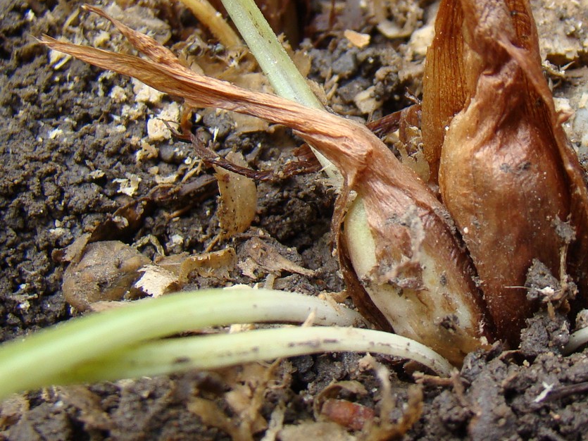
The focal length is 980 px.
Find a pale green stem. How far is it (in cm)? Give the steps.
Location: (248, 352)
Opposite edges: (60, 375), (446, 361)
Apparent size = √((446 − 60)² + (375 − 361)²) = 386 px
True size ≈ 3.3 cm
Distance = focal length × true size / apparent size = 980 × 3.3 / 386 = 8.4 cm
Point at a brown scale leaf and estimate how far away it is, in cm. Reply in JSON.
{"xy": [493, 105], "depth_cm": 9.1}
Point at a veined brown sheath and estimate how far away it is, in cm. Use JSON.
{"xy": [463, 147], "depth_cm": 9.4}
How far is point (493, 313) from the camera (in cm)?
9.8
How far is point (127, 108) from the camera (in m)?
0.123
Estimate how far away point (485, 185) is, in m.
0.093
